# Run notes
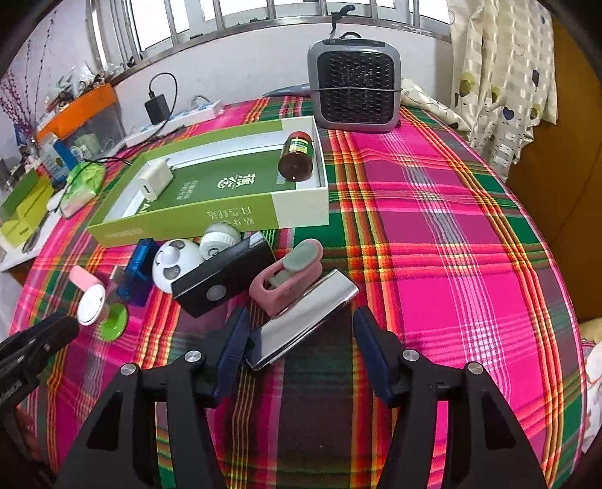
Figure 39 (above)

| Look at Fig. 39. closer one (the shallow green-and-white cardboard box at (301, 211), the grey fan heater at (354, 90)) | The shallow green-and-white cardboard box |
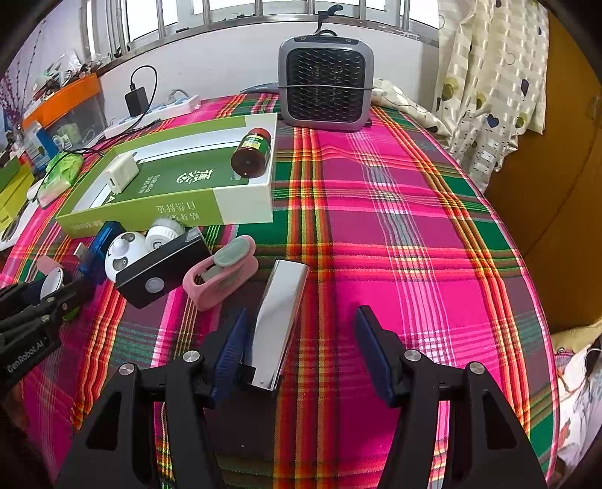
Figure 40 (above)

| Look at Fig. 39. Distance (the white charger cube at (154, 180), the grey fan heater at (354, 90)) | 256 millimetres |
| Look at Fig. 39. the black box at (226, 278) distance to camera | 130 millimetres |
